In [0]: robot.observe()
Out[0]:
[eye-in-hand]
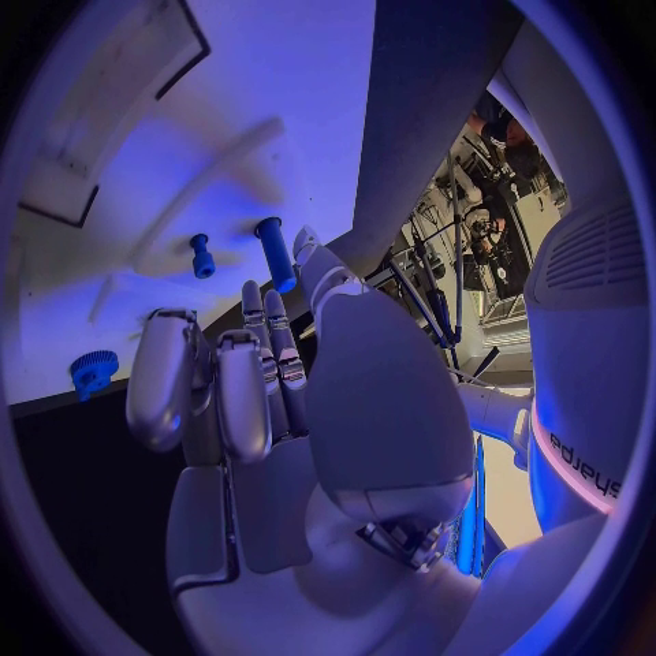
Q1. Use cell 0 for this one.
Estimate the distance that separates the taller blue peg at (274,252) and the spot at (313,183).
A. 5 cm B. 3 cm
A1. A

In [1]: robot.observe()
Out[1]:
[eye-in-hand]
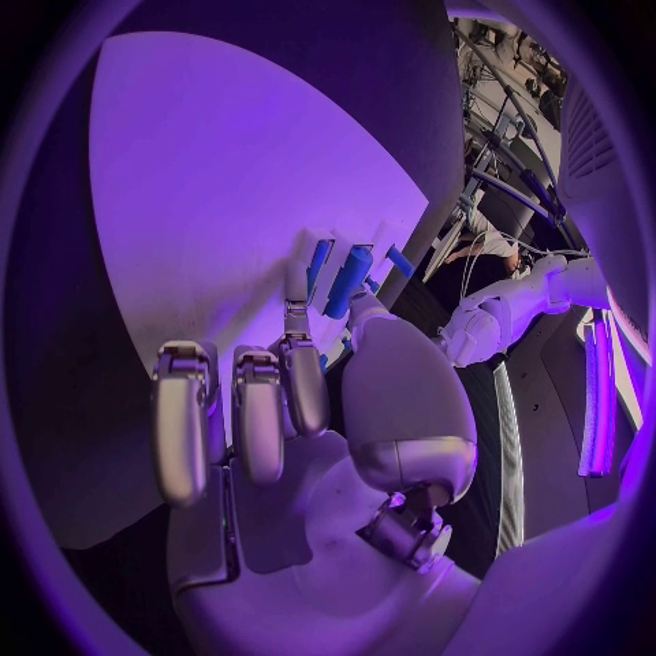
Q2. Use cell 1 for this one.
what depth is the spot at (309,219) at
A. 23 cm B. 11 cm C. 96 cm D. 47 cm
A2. B

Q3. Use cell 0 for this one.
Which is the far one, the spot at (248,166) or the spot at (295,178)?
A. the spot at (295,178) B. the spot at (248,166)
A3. A

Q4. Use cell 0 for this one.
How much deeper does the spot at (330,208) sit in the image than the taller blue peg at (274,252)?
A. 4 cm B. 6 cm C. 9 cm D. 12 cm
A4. A

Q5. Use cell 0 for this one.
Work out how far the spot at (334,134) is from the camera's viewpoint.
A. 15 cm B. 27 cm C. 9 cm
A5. C

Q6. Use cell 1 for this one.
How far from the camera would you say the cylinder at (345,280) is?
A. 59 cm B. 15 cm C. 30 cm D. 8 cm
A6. B

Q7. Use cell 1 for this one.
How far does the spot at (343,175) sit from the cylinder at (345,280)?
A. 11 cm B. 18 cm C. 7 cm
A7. C

